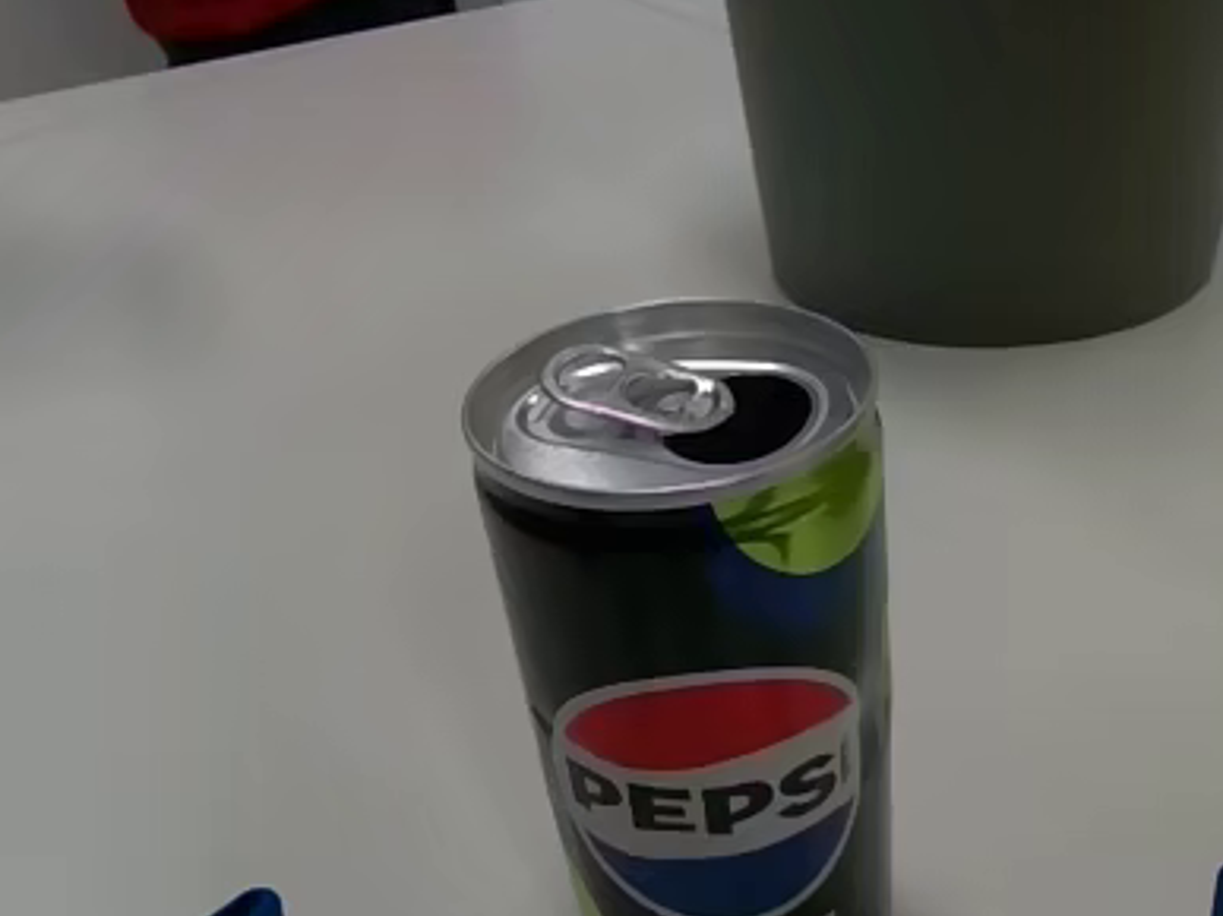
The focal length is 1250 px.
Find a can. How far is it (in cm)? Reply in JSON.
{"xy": [690, 557], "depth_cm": 14.3}
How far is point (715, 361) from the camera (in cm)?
16.7
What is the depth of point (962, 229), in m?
0.365
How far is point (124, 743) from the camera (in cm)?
25.9
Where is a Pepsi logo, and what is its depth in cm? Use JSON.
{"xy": [699, 794], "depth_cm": 16.3}
